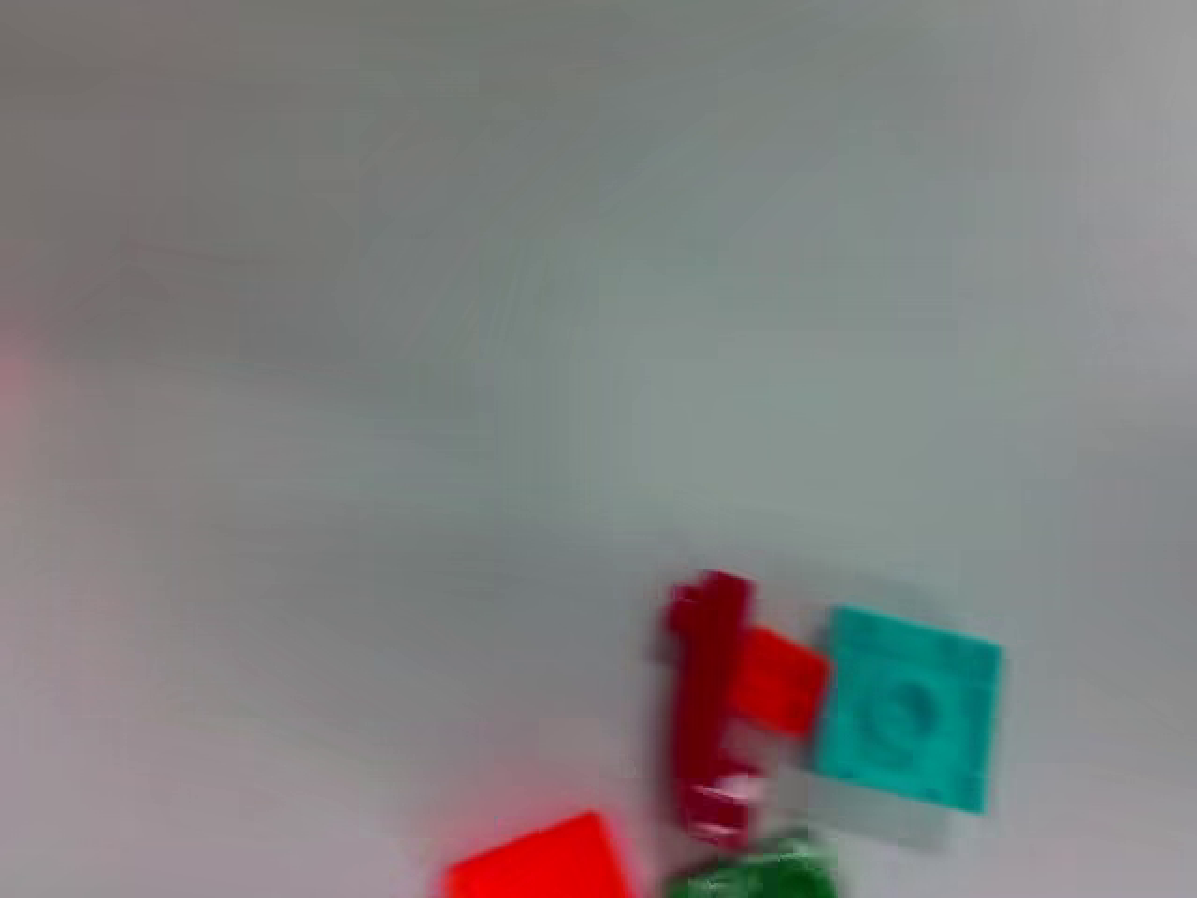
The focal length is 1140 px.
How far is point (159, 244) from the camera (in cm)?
22.7
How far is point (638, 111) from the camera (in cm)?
24.0
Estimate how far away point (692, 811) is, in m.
0.204
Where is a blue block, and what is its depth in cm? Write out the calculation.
Position in the image: (908, 711)
Endpoints: (830, 693), (994, 726)
Size in the image = sqrt((994 - 830)^2 + (726 - 693)^2) = 167 px
Physical size: about 3.1 cm
Distance = focal length * physical size / size in the image = 1140 * 3.1 / 167 = 21.2 cm
